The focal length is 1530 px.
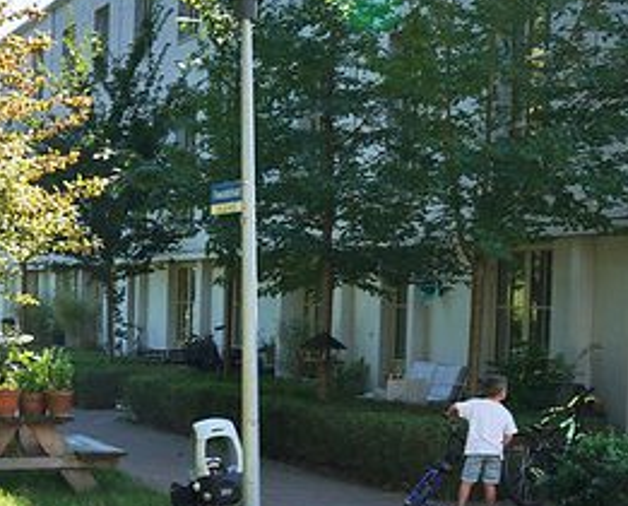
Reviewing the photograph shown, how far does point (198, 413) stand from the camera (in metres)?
21.3

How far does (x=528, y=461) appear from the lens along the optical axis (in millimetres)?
14298

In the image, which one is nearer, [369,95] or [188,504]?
[188,504]

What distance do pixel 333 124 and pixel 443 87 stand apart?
2.84 metres

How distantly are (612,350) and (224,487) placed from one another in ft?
34.6

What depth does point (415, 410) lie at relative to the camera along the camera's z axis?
18.2 meters

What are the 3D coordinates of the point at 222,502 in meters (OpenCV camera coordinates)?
(-0.70, 1.91, 11.78)

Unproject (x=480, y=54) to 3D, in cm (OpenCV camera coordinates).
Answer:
(172, -206, 1588)

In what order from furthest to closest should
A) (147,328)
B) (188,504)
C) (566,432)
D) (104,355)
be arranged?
(147,328) > (104,355) > (566,432) > (188,504)

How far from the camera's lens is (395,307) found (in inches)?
1095

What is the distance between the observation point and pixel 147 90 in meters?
31.4

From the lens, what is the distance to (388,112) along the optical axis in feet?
57.8

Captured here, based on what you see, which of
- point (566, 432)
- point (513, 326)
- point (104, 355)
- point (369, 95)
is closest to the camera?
point (566, 432)

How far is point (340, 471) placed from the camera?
1720 cm

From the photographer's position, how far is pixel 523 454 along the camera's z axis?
1463 centimetres

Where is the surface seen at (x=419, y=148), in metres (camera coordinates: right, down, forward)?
(1.13, -1.12, 16.42)

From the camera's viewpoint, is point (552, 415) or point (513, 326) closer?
point (552, 415)

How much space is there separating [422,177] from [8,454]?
5.20 m

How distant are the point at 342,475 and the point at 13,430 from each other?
14.7ft

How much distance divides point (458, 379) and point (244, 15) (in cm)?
1247

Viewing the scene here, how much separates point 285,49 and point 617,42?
151 inches

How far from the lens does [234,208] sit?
36.3ft
